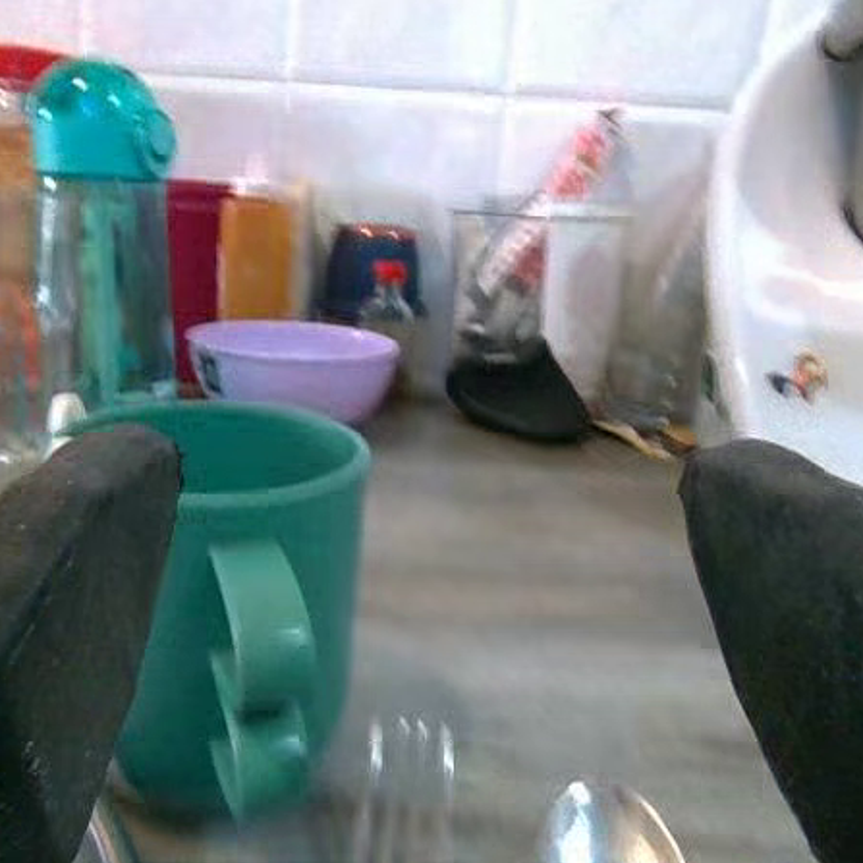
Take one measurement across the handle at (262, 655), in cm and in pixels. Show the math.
Real size ≈ 5.6 cm
Edge pixels: (261, 539), (264, 804)
Size in pixels = √((264 − 261)² + (804 − 539)²) = 265 px
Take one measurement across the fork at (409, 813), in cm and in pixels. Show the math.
Real size ≈ 2.4 cm
Edge pixels: (357, 807), (451, 819)
Size in pixels = √((451 − 357)² + (819 − 807)²) = 95 px
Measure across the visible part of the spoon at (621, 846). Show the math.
Real size ≈ 3.2 cm
Edge pixels: (543, 827), (684, 862)
Size in pixels = √((684 − 543)² + (862 − 827)²) = 145 px
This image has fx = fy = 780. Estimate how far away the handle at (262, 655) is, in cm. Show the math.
Depth = focal length × real size ÷ size in pixels = 780 × 5.6 ÷ 265 = 16.5 cm
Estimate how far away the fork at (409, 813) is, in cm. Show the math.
Depth = focal length × real size ÷ size in pixels = 780 × 2.4 ÷ 95 = 19.7 cm
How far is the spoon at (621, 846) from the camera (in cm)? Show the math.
Depth = focal length × real size ÷ size in pixels = 780 × 3.2 ÷ 145 = 17.2 cm
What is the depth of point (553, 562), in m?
0.357
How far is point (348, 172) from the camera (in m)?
0.655
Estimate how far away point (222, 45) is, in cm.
64.3
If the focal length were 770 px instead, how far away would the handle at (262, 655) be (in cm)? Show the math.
Depth = focal length × real size ÷ size in pixels = 770 × 5.6 ÷ 265 = 16.3 cm
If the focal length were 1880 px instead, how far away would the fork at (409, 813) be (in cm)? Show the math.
Depth = focal length × real size ÷ size in pixels = 1880 × 2.4 ÷ 95 = 47.5 cm
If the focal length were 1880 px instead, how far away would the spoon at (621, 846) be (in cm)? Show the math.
Depth = focal length × real size ÷ size in pixels = 1880 × 3.2 ÷ 145 = 41.5 cm
